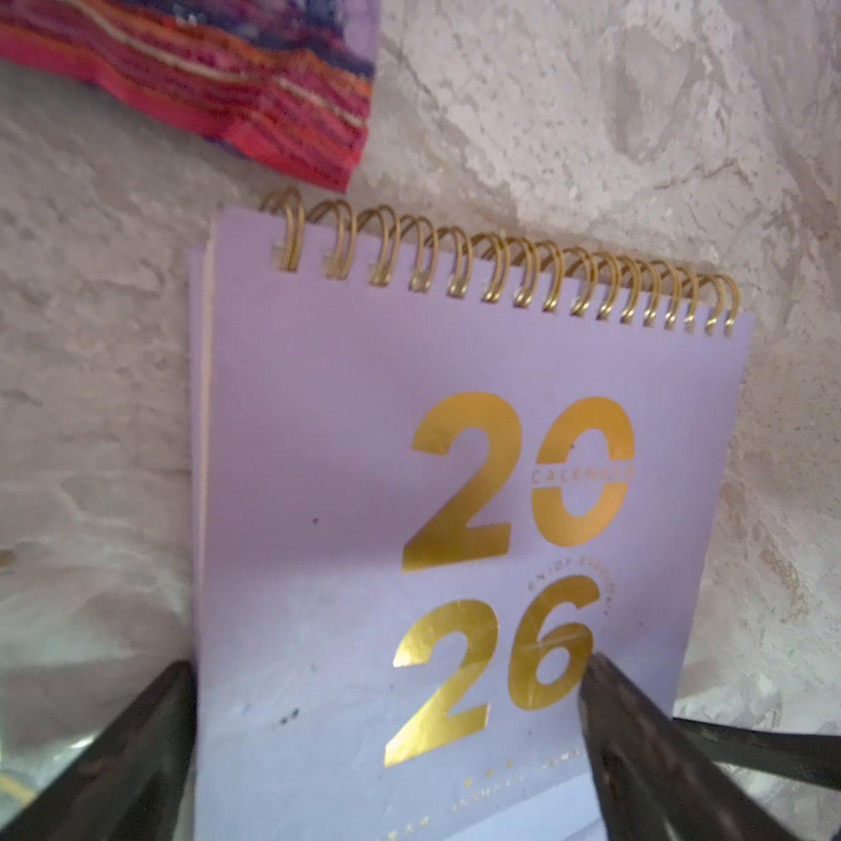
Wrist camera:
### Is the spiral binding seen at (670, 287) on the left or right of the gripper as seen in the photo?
right

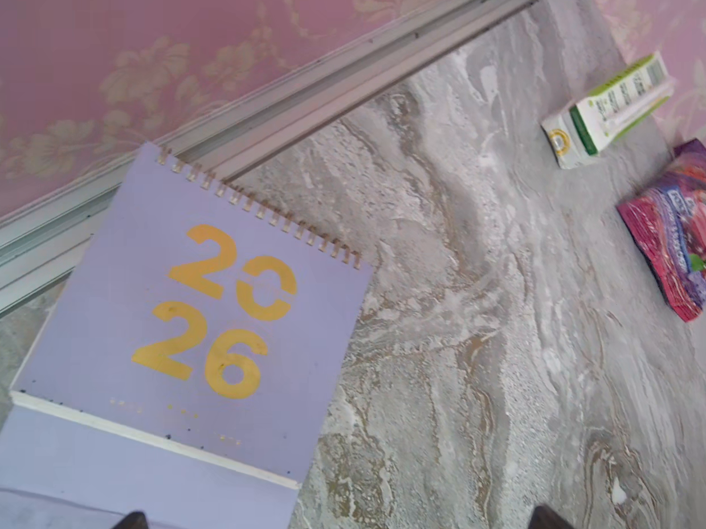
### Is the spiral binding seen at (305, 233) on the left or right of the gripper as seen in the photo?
left

